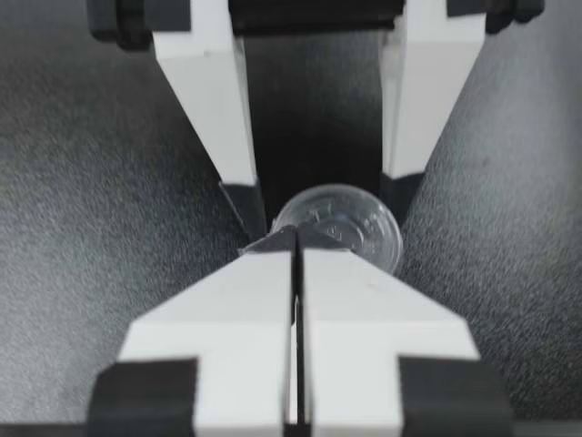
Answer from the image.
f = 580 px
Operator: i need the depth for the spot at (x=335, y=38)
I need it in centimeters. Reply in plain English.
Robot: I'd estimate 26.4 cm.
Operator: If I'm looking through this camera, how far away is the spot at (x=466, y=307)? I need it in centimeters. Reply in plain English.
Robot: Around 21.6 cm.
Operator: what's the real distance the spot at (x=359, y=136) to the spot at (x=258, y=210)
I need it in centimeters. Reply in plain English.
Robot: Roughly 7.9 cm.
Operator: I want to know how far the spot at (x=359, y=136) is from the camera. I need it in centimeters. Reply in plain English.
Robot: It's about 24.4 cm away.
